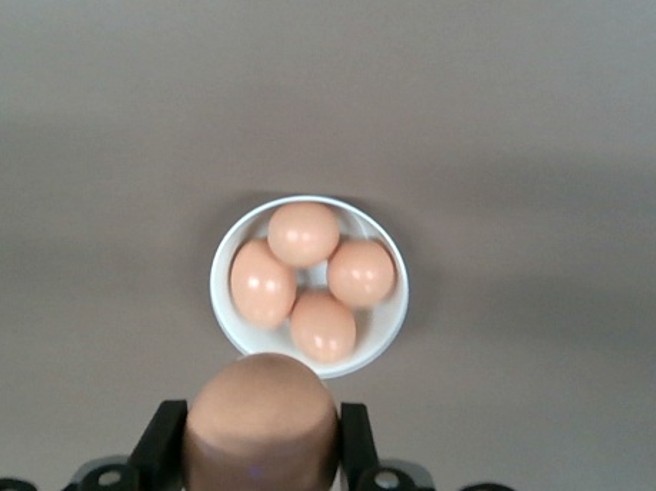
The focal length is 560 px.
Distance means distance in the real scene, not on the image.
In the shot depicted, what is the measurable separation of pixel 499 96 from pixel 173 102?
200mm

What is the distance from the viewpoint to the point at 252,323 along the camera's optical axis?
35.3cm

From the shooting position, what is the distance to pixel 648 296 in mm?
378

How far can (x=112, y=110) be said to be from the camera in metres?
0.345

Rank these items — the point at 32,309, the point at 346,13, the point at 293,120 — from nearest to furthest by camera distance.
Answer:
the point at 346,13
the point at 293,120
the point at 32,309

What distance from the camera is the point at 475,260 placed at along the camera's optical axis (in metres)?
0.373

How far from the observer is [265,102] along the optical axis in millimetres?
340

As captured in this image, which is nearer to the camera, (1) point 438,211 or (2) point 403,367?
(1) point 438,211

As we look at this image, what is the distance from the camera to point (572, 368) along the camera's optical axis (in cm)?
40.0

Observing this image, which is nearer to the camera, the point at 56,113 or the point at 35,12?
the point at 35,12

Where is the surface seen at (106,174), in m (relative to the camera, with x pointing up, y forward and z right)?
(0.047, 0.360, -0.148)

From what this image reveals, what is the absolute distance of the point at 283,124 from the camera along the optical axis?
345 millimetres

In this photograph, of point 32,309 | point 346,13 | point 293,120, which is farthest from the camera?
point 32,309

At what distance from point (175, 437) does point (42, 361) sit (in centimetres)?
32.7

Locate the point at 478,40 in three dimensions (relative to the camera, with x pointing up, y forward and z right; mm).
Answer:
(120, 324, 88)

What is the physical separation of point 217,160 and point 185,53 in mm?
69

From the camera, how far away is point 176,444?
0.143 m

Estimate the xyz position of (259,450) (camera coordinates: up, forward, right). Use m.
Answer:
(-0.050, 0.135, -0.017)

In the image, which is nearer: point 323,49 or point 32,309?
point 323,49

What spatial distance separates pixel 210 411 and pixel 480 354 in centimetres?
29.2

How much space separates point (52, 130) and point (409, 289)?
0.260 m

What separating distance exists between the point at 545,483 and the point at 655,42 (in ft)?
1.059

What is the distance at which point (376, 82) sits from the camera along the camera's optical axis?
0.334 metres
